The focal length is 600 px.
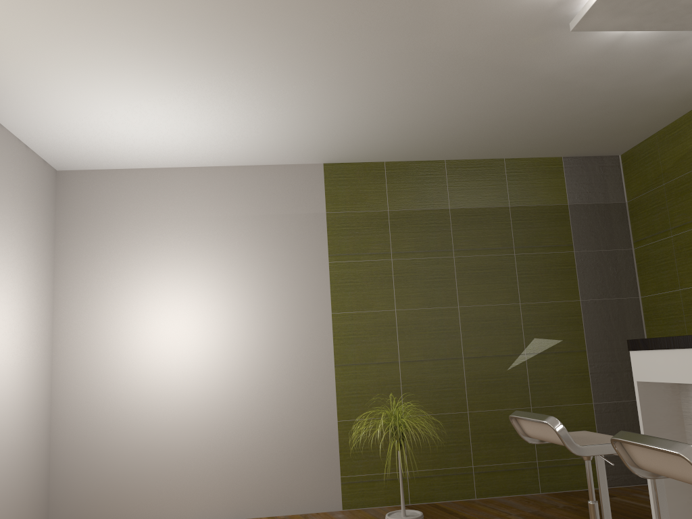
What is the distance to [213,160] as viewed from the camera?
4.78 meters

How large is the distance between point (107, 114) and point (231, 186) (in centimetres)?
127

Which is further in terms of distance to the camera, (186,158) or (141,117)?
(186,158)

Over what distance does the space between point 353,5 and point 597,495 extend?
12.9 ft

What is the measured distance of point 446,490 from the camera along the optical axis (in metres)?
4.64

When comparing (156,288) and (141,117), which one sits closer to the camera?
(141,117)

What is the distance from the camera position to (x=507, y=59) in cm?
341

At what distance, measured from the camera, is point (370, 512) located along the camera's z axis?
444cm

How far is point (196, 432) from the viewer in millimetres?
4548

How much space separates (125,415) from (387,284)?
88.7 inches

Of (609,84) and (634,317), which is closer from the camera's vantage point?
(609,84)

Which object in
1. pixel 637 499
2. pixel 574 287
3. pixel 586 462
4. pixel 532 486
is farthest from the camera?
pixel 574 287

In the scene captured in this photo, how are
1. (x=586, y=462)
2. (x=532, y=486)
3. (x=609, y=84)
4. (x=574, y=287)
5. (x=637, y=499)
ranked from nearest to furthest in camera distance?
1. (x=586, y=462)
2. (x=609, y=84)
3. (x=637, y=499)
4. (x=532, y=486)
5. (x=574, y=287)

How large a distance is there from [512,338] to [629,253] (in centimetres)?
128

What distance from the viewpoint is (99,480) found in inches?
174

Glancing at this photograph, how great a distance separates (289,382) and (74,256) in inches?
76.7

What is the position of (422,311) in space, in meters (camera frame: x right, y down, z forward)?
(0.62, 0.43, 4.86)

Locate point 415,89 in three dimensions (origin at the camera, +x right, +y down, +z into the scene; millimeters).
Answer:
(436, -1059, 3732)

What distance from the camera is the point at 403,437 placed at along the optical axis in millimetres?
3584

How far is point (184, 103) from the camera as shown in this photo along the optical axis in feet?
12.2

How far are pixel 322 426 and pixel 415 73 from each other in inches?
106

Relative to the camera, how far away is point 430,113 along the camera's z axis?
4118 mm

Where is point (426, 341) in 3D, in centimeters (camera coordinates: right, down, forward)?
(65, 66, 483)
